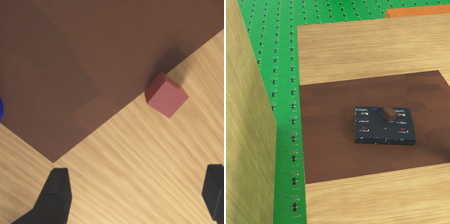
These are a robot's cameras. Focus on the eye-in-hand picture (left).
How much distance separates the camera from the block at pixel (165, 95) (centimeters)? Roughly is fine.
20 centimeters
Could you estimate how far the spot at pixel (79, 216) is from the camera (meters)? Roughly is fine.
0.32 meters
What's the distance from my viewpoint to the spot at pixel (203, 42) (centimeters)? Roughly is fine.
21 centimeters
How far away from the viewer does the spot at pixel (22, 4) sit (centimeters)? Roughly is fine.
20 centimeters
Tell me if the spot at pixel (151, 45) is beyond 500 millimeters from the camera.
No
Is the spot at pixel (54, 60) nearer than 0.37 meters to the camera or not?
Yes
